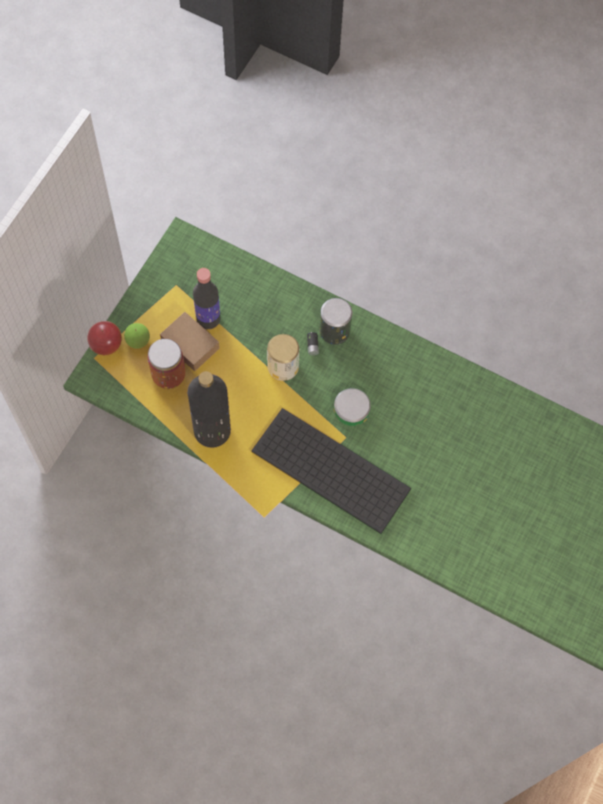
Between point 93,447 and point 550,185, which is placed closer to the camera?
point 93,447

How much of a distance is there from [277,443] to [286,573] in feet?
3.099

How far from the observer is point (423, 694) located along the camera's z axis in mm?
3805

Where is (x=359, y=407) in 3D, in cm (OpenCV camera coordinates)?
(13.5, 1.4, 310.0)

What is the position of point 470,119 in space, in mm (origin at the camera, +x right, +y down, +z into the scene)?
(579, -966, 4543)

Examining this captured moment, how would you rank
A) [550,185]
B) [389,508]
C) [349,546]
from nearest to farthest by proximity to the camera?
[389,508]
[349,546]
[550,185]

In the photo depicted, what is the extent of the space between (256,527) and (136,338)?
1028mm

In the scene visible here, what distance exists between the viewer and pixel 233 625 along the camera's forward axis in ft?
12.699

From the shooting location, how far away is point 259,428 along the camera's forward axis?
3.113 meters

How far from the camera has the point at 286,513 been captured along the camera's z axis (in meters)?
4.001

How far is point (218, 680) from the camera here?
3810mm

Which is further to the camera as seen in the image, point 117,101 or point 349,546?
point 117,101

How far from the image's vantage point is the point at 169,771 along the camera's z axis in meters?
3.712

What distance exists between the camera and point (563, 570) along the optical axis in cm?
299.8

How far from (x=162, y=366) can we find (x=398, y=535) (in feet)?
2.169

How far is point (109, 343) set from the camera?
311.8cm

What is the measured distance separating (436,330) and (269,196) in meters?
0.723
